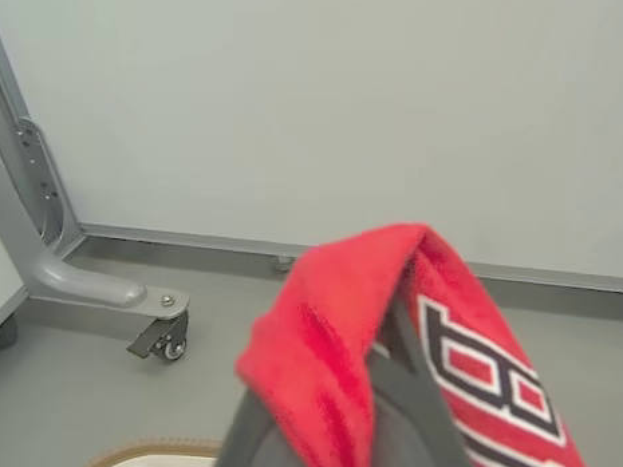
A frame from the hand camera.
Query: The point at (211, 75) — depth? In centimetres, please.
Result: approx. 70.5 cm
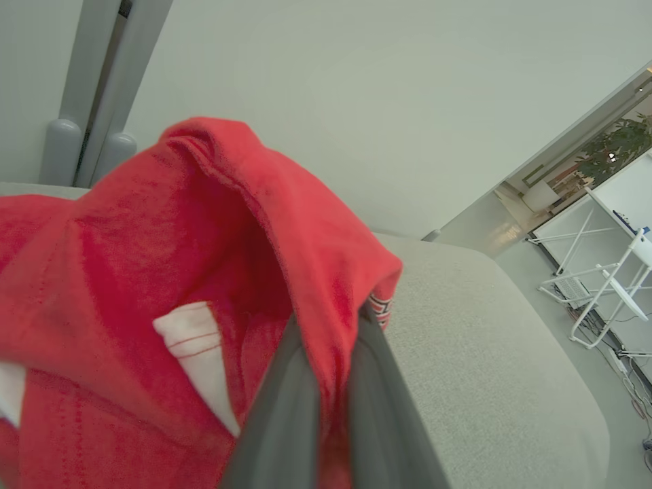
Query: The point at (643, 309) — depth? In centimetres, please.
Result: approx. 270.4 cm
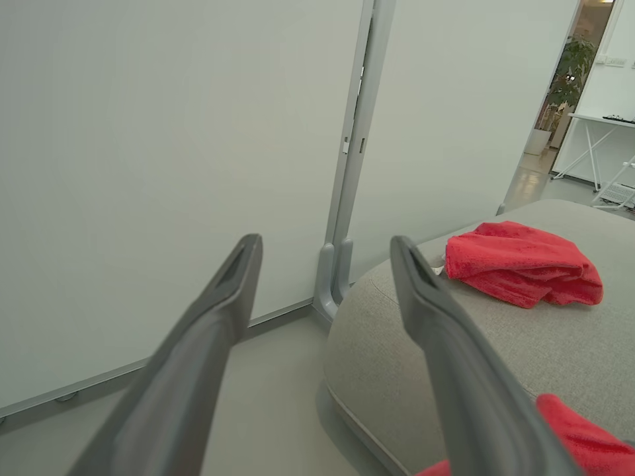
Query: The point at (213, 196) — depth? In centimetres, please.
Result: approx. 56.0 cm
